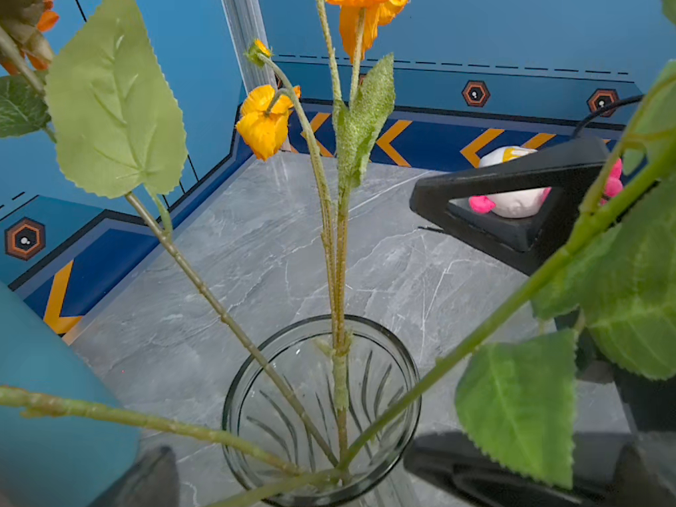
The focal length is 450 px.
If this photo were mirrored side-to-side, on which side of centre would the blue cylindrical vase be: left or right?
right
Would a sideways shift to the camera's left take the gripper toward or away from the blue cylindrical vase?
toward
